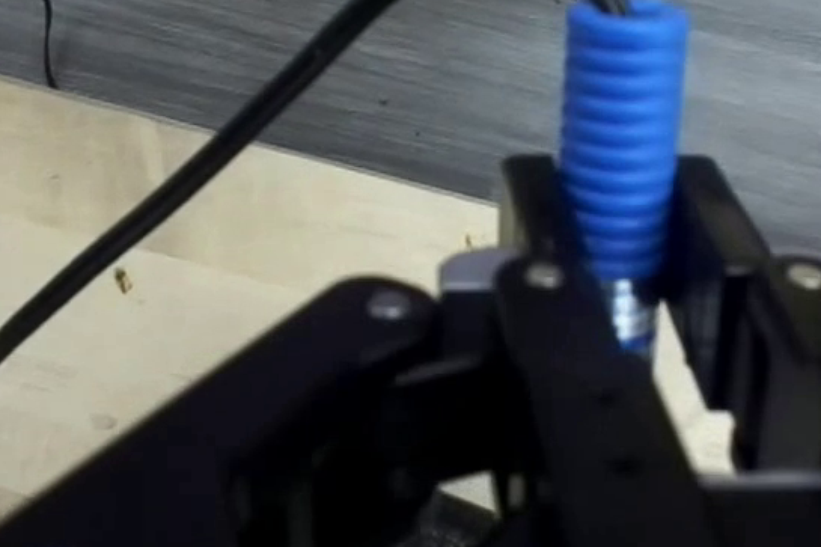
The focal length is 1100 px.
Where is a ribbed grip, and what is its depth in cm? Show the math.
Pixel: (624, 107)
Opposite edges: (612, 281), (628, 15)
Size in pixels = √((628 − 612)² + (281 − 15)²) = 266 px
Physical size ≈ 3.9 cm
Distance from the camera = focal length × physical size ÷ size in pixels = 1100 × 3.9 ÷ 266 = 16.1 cm
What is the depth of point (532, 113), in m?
1.302
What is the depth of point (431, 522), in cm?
36.0
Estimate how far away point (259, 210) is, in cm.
38.1
